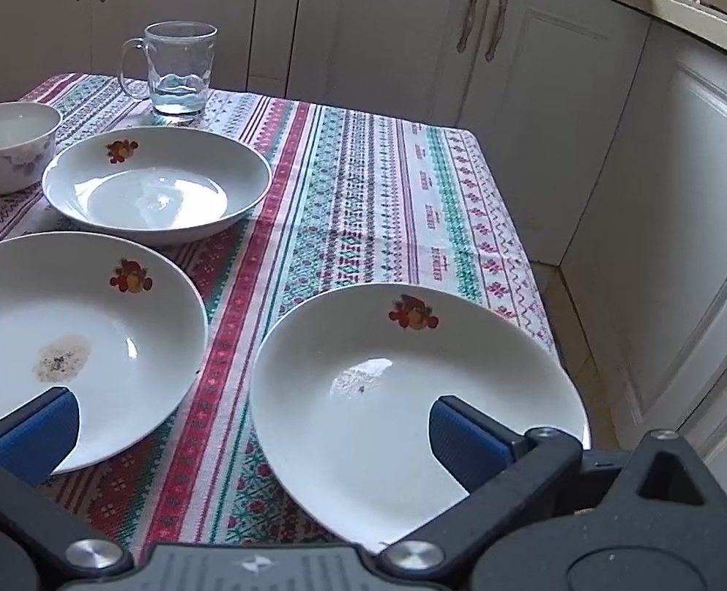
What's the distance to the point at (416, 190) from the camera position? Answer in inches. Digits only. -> 20.6
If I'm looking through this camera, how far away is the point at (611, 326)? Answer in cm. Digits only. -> 108.0
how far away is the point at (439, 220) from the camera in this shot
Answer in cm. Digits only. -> 49.0
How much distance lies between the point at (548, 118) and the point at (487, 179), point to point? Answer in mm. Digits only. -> 681
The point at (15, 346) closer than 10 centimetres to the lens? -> nope
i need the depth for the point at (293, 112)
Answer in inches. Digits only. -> 24.7
